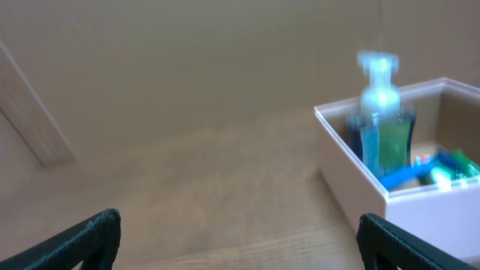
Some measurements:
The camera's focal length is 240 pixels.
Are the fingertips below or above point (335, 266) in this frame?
above

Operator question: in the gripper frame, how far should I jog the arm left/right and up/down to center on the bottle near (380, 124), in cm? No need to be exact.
17cm to the right, 4cm down

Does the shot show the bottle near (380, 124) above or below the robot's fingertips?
above

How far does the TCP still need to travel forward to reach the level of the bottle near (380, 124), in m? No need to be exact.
0.19m

